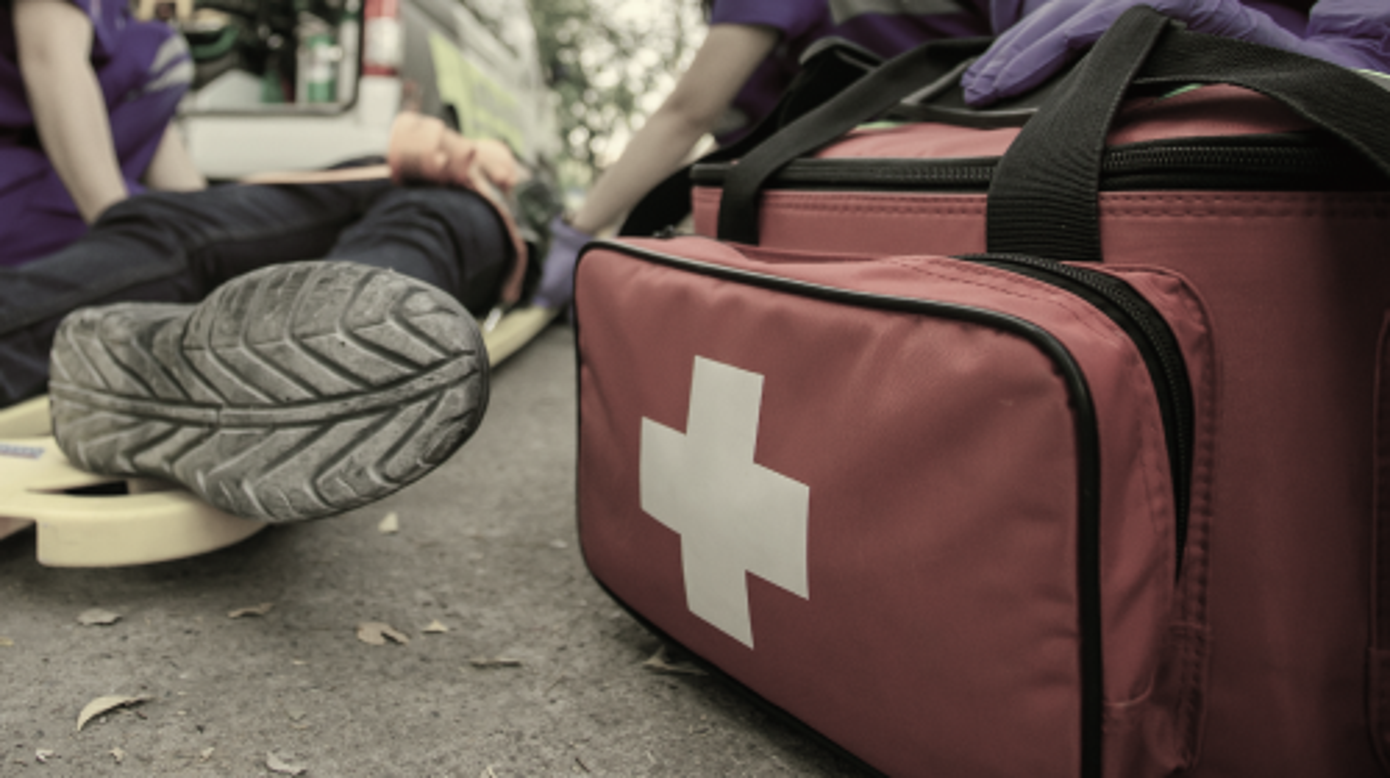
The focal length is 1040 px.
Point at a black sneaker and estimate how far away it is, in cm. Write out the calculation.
Position in the image: (273, 390)
Opposite edges: (56, 401), (485, 379)
Size in pixels = √((485 - 56)² + (401 - 379)²) = 430 px
Physical size ≈ 25.1 cm
Depth = focal length · physical size / size in pixels = 1040 · 25.1 / 430 = 60.7 cm
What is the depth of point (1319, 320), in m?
0.442
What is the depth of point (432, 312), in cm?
58.3
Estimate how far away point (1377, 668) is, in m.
0.443
